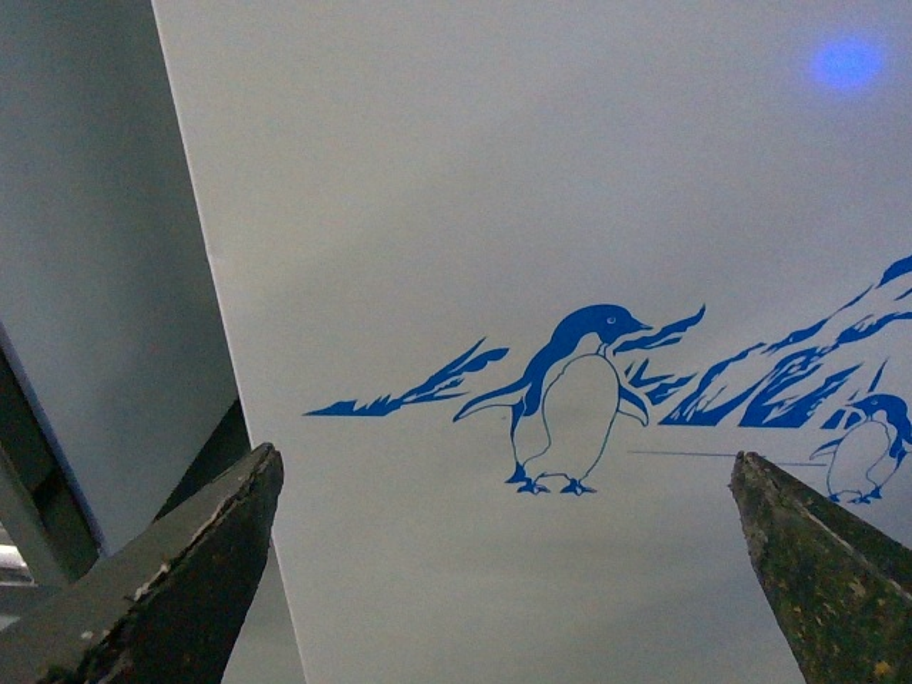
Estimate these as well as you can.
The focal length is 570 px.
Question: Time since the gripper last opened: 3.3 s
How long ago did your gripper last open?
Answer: My gripper last opened 3.3 s ago.

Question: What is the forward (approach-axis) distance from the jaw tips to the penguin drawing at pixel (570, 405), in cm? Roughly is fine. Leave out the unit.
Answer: 15

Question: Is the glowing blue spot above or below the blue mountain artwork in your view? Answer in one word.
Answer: Above

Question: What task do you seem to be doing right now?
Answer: I seem to be facing a decorated white surface with my gripper open and empty, perhaps approaching it.

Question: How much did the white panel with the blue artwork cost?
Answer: Can't tell from a photo.

